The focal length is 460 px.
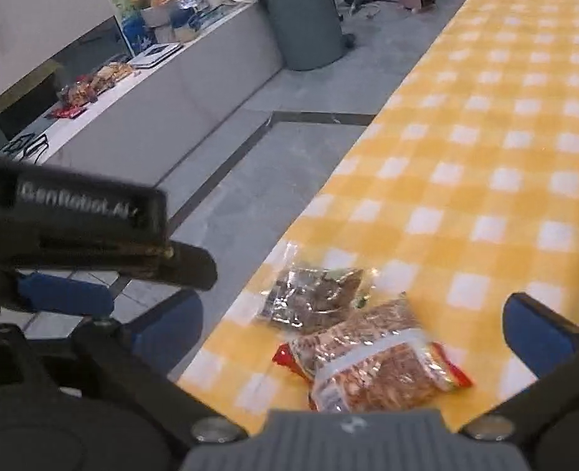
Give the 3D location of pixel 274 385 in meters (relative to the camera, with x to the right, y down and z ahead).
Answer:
(-0.012, 0.102, 0.309)

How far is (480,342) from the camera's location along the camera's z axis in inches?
10.78

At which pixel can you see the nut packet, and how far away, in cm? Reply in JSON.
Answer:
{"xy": [380, 364], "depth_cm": 25.6}

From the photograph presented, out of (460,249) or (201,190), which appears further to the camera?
(201,190)

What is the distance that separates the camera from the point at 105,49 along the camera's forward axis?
1504 millimetres

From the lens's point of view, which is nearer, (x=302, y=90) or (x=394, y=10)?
(x=302, y=90)

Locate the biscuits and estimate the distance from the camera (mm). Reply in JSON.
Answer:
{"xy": [315, 295], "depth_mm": 336}

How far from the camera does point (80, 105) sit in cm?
131.8

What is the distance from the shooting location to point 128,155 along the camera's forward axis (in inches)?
52.19

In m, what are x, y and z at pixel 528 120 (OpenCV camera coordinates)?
(0.236, -0.112, 0.410)

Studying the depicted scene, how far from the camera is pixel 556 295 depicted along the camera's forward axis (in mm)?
272

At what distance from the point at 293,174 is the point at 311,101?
38.8cm

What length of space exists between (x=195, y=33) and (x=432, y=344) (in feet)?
4.75

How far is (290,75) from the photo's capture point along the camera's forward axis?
1673 mm

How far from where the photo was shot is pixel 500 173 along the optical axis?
0.37 metres

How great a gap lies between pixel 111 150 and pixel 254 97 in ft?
1.94

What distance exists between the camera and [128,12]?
4.653 feet

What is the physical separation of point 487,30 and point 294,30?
3.638 ft

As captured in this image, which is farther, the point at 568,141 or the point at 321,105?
the point at 321,105
